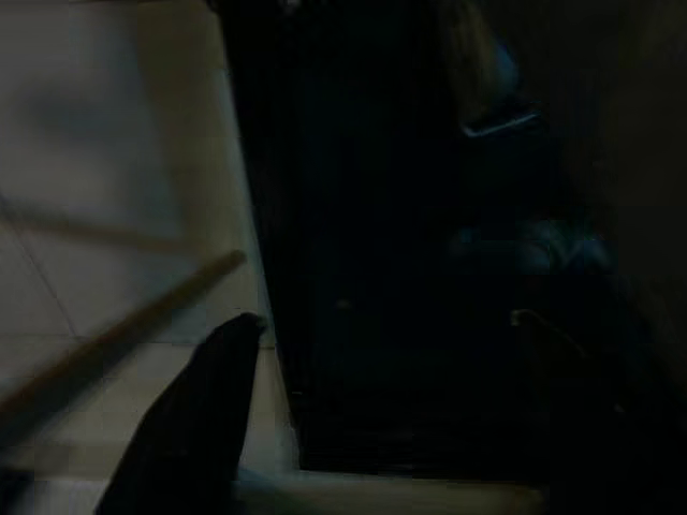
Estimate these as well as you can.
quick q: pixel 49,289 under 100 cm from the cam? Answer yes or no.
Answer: Yes
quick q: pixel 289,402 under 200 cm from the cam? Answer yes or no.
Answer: Yes
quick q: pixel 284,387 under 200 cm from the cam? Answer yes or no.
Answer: Yes
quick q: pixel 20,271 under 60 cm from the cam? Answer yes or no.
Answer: No
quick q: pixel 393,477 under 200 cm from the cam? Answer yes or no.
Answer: Yes
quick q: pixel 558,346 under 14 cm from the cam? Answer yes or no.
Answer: Yes
